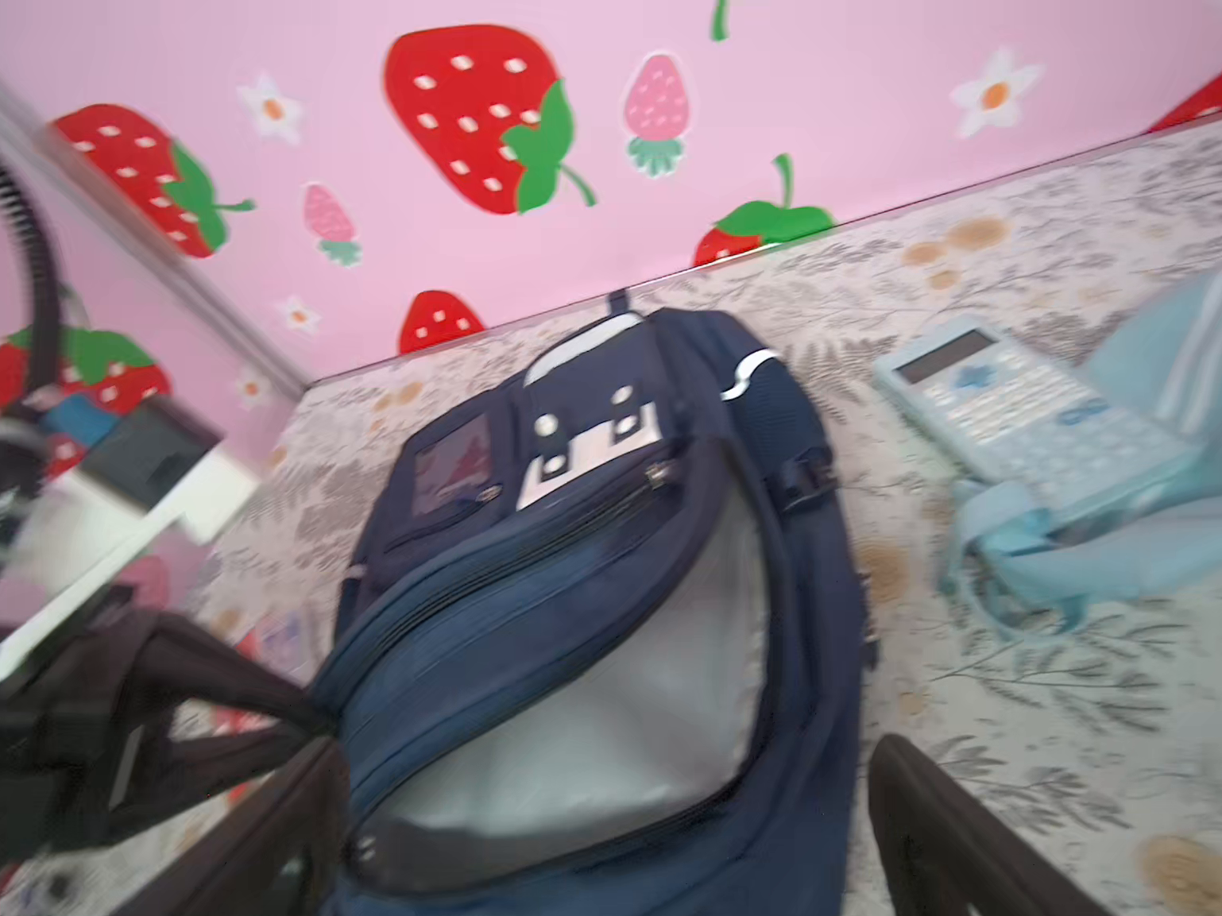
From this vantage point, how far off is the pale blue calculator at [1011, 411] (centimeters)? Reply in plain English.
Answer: The pale blue calculator at [1011, 411] is at a depth of 31 cm.
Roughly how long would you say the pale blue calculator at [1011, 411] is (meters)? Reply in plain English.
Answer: At full length, the pale blue calculator at [1011, 411] measures close to 0.16 m.
